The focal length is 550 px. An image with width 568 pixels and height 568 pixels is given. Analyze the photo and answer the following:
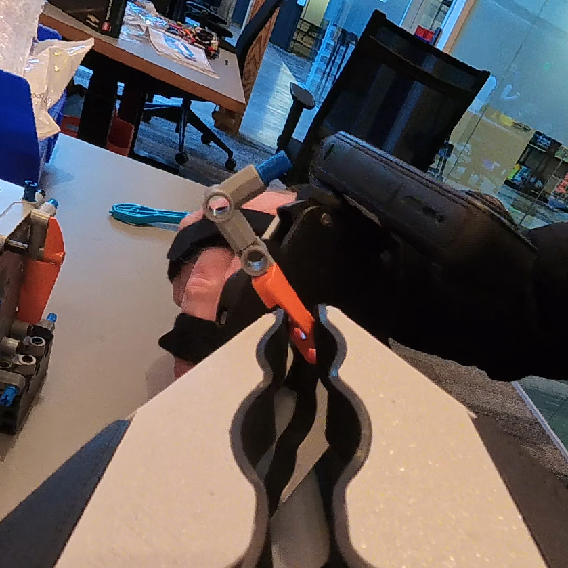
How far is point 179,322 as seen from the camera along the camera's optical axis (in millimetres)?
271

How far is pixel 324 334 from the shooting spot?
122mm

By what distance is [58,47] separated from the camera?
19.79 inches

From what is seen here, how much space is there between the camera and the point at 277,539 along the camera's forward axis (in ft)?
0.858

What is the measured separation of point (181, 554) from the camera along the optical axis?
6.7 centimetres

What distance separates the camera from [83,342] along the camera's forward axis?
34.4 cm

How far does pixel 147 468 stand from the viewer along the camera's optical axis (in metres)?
0.082

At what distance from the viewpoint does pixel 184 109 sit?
3.366 meters

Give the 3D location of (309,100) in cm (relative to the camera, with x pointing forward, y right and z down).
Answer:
(203.6, 9.3, -60.9)

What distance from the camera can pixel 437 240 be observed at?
0.189 meters

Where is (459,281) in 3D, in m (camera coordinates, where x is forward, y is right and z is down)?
(0.187, 0.060, 0.001)
